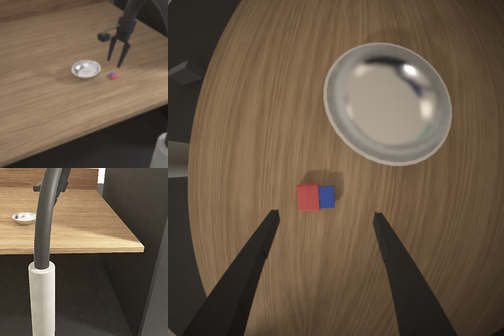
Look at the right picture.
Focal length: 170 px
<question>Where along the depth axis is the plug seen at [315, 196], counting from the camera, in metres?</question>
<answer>0.166 m</answer>
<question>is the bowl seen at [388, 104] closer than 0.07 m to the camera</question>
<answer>no</answer>
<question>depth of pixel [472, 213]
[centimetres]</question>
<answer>16.6 cm</answer>
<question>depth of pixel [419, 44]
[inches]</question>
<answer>6.6 in</answer>
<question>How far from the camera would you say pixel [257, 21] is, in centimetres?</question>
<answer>18.0 cm</answer>
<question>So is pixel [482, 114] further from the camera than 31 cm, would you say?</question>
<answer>no</answer>
